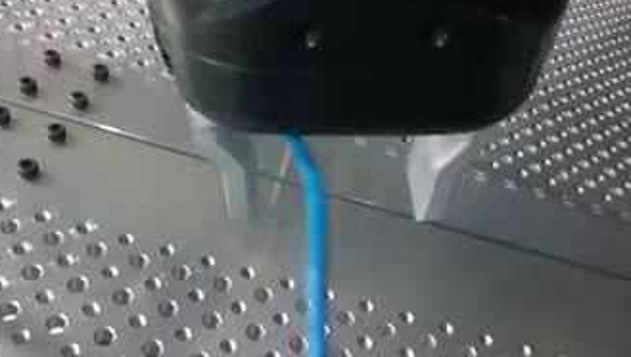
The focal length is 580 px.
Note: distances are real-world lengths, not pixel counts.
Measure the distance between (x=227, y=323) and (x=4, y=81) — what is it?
7.81 inches

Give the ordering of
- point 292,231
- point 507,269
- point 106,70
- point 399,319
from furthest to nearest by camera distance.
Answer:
1. point 106,70
2. point 507,269
3. point 292,231
4. point 399,319

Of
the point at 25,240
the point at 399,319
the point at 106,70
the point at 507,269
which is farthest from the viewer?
the point at 106,70

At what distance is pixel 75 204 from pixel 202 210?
0.205 ft

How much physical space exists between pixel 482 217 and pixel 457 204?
16mm

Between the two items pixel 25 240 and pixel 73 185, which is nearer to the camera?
pixel 25 240

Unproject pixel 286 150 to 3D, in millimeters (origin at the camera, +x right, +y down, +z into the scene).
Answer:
(-18, -17, 355)

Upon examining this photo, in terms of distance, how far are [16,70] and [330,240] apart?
213 millimetres

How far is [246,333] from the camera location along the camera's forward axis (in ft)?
0.85

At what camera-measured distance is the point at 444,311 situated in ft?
0.98

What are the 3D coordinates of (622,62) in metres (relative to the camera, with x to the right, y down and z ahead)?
(0.290, -0.110, 0.565)

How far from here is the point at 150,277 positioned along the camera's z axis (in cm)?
26.8

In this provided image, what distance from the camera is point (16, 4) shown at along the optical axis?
0.38 meters

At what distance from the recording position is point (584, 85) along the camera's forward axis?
510mm

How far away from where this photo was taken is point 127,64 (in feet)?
1.22

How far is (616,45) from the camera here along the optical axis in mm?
589

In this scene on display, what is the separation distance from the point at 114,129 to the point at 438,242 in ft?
0.64

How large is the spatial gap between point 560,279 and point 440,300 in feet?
0.27

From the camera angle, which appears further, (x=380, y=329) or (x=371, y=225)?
(x=371, y=225)

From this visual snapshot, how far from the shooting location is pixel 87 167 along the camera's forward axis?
30.4cm

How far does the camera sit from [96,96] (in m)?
0.34

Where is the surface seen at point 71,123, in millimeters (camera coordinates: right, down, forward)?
(-137, -31, 323)

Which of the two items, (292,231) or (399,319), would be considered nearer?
(399,319)
